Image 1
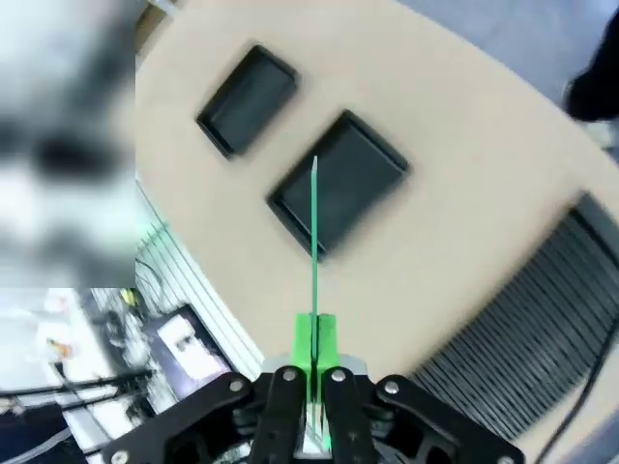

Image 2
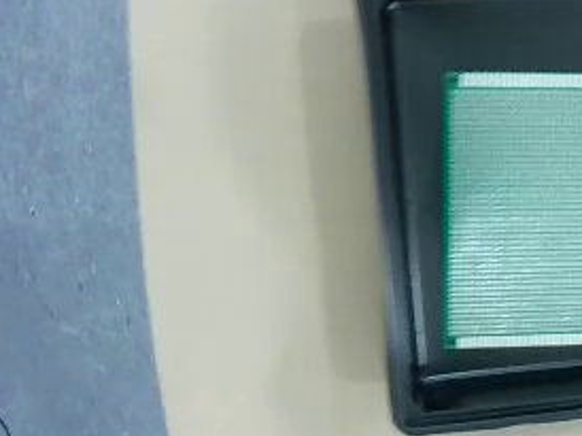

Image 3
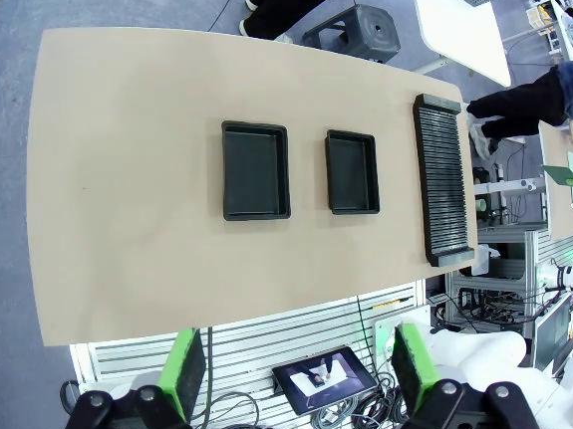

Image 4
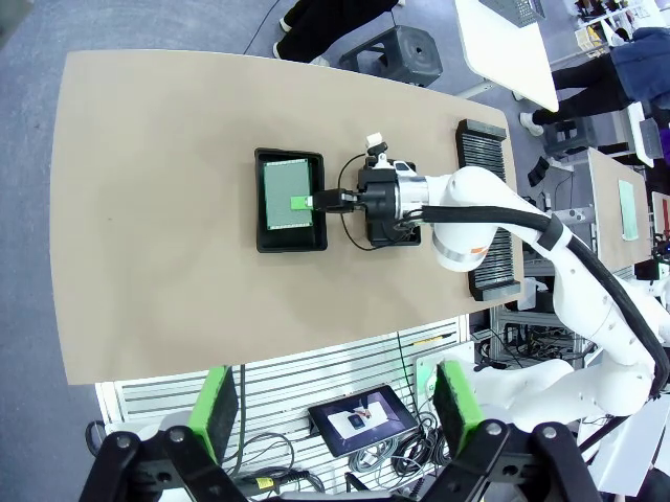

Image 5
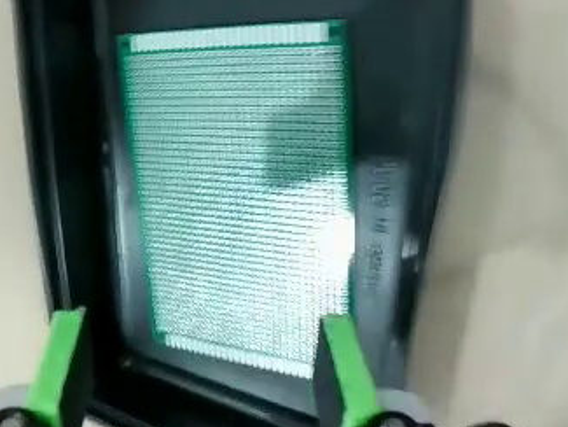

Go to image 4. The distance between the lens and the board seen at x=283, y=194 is 64.2 cm.
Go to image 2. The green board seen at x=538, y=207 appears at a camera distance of 31.0 cm.
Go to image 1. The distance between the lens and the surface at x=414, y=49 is 46.7 cm.
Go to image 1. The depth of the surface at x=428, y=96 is 45.7 cm.
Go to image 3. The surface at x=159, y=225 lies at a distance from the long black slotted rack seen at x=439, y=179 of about 74.7 cm.
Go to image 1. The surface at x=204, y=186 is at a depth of 62.9 cm.
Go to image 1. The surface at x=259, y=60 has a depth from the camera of 58.7 cm.
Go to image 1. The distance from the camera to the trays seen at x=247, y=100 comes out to 59.6 cm.
